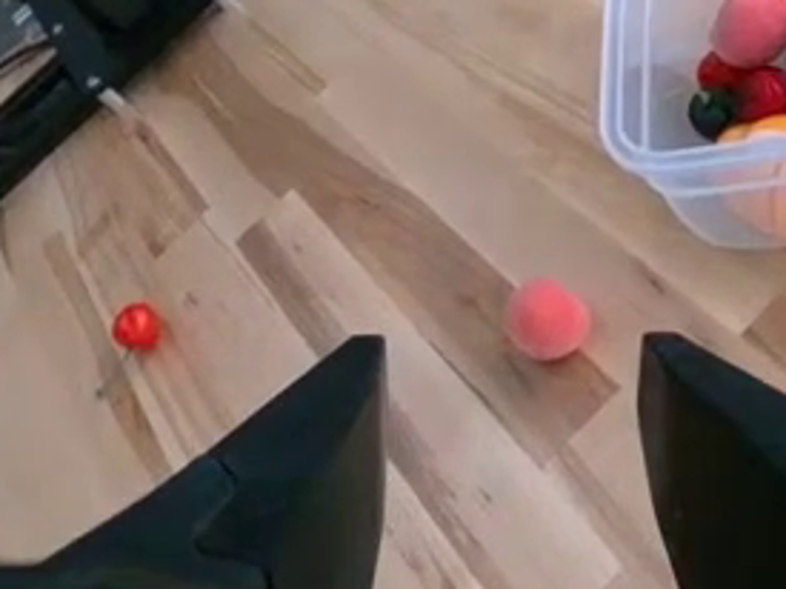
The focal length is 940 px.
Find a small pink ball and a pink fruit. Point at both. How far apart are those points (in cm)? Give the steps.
Small pink ball: pixel (550, 315), depth ≈ 36.7 cm
Pink fruit: pixel (753, 27), depth ≈ 36.6 cm
Gap in the image plane ≈ 13.9 cm
Depth gap = 36.7 − 36.6 = 0.1 cm
Distance = √(gap in the image plane² + depth gap²) = √(13.9² + 0.1²) = 13.9 cm
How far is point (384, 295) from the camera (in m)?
0.443
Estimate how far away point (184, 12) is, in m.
0.666
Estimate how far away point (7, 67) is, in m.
0.777
